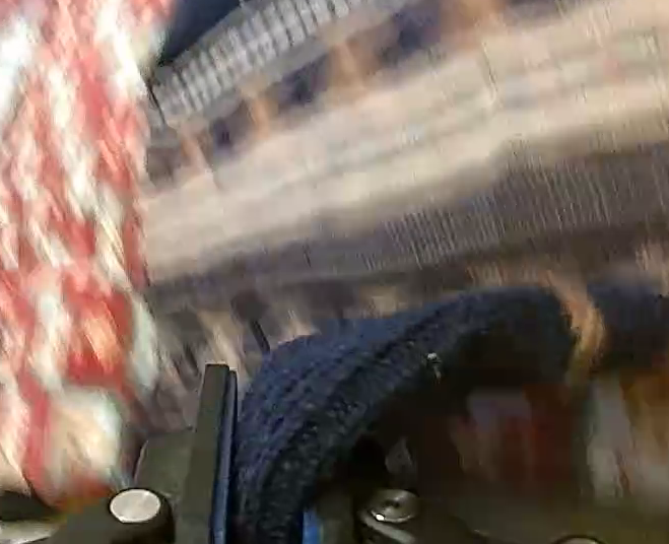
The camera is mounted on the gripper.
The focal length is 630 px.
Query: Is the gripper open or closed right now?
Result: It looks partly open
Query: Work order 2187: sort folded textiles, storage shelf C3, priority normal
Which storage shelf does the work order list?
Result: C3
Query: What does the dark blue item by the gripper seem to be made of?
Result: Knitted yarn or fabric
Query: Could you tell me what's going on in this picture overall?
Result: A black gripper at the bottom of the view is up against a dark blue knitted item. Behind it is a striped textile in beige, grey and brown tones, with a mottled red and white area on the left. Much of the picture is blurred, as if the camera or the scene was moving.
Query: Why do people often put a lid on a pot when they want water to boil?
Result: The lid traps heat and steam, so the water boils faster.
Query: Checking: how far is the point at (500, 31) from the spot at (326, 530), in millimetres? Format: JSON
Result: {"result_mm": 189}
